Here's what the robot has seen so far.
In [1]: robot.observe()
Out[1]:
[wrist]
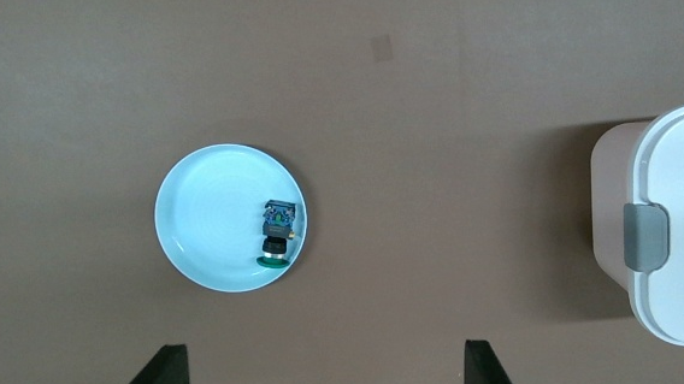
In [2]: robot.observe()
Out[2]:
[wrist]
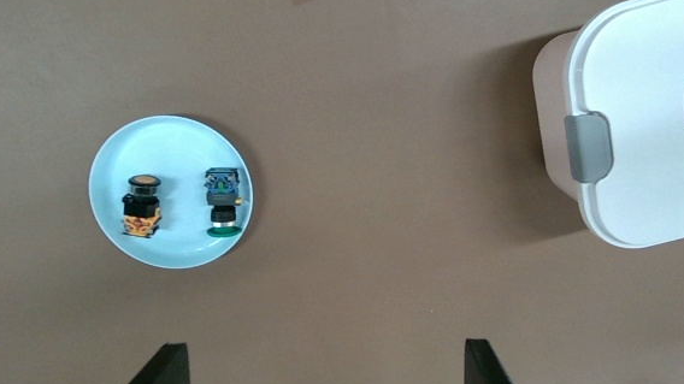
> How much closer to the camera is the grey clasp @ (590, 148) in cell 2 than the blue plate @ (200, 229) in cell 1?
14.9 centimetres
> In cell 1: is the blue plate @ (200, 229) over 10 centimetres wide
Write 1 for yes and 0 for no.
1
